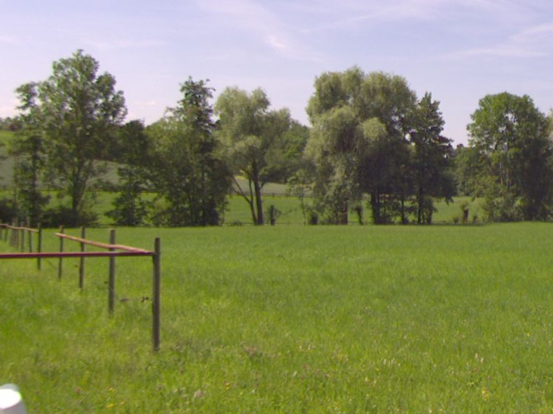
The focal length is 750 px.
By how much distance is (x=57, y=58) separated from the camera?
251 feet

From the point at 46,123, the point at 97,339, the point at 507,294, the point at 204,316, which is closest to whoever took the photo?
the point at 97,339

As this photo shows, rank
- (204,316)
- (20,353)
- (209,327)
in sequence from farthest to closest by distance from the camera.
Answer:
(204,316) → (209,327) → (20,353)

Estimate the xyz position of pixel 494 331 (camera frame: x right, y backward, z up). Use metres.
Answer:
(2.81, -9.36, -1.55)

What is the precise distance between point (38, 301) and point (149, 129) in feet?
229

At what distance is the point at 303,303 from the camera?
1343 centimetres

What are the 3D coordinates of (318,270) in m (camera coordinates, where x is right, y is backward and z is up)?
(1.21, -20.87, -1.68)

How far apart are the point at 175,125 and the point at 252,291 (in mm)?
64880

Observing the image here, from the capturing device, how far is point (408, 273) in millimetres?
18176

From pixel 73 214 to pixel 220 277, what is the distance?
209ft

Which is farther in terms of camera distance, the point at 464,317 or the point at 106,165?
the point at 106,165

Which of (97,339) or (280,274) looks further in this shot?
(280,274)

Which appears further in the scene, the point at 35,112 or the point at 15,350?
the point at 35,112

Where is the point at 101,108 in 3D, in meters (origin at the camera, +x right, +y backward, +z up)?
(-16.17, -76.33, 9.03)

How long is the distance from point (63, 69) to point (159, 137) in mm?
10633

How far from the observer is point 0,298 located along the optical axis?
41.3 feet

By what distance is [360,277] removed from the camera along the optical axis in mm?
17974

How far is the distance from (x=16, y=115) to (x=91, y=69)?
8.11 metres

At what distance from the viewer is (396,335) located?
9.10 meters

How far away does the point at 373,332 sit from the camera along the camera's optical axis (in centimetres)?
929

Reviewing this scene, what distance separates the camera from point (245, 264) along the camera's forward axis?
2282cm

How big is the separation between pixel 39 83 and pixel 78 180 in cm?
945

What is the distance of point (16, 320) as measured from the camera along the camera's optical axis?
10.7 m
